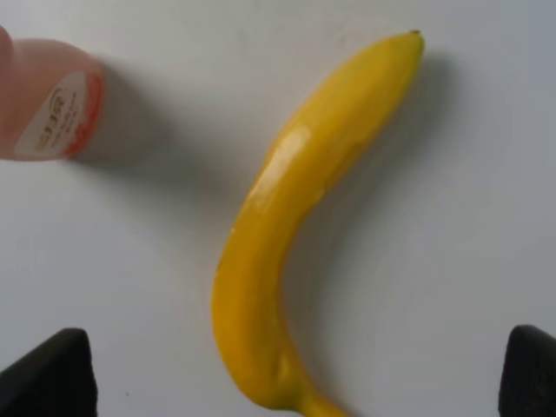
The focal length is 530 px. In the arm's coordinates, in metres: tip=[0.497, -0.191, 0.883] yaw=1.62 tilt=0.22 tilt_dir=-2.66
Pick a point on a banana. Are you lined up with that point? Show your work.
Banana: at (287, 242)
Spot straight below the gripper: (302, 220)
Offset right in the image ~ -0.007 m
Offset up in the image ~ -0.011 m
Image right, in the arm's axes = (cos(yaw), sin(yaw)) = (cos(1.62), sin(1.62)) = (-0.049, 0.999)
Image up, in the arm's axes = (-sin(yaw), cos(yaw)) = (-0.999, -0.049)
Move = offset right * image right + offset up * image up = -0.007 * (-0.049, 0.999) + (-0.011) * (-0.999, -0.049) = (0.011, -0.006) m
New position = tip + move = (0.497, -0.191) + (0.011, -0.006) = (0.508, -0.197) m
Length of the move = sqrt(0.011**2 + (-0.006)**2) = 0.013 m
Lined up (within 0.02 m)? 0.013 < 0.02, so yes
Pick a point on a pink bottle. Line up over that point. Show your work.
Pink bottle: at (44, 101)
Spot straight below the gripper: (302, 220)
Offset right in the image ~ -0.103 m
Offset up in the image ~ 0.052 m
Image right, in the arm's axes = (cos(yaw), sin(yaw)) = (cos(1.62), sin(1.62)) = (-0.049, 0.999)
Image up, in the arm's axes = (-sin(yaw), cos(yaw)) = (-0.999, -0.049)
Move = offset right * image right + offset up * image up = -0.103 * (-0.049, 0.999) + 0.052 * (-0.999, -0.049) = (-0.047, -0.105) m
New position = tip + move = (0.497, -0.191) + (-0.047, -0.105) = (0.450, -0.296) m
Length of the move = sqrt((-0.047)**2 + (-0.105)**2) = 0.115 m
Lined up before the move (within 0.02 m)? 0.115 >= 0.02, so no
